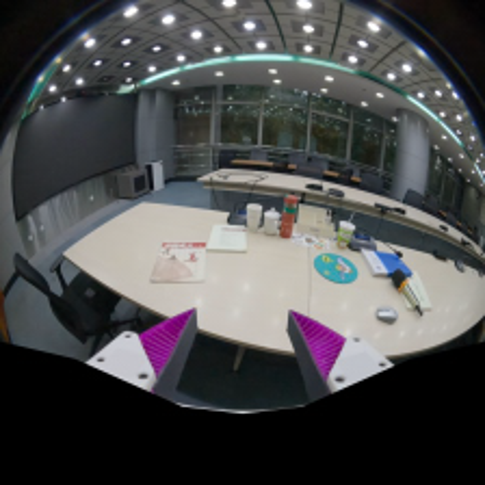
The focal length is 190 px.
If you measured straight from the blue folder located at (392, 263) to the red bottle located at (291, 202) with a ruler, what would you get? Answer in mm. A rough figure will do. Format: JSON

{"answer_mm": 658}

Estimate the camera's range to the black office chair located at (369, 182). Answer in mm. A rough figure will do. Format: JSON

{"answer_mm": 2932}

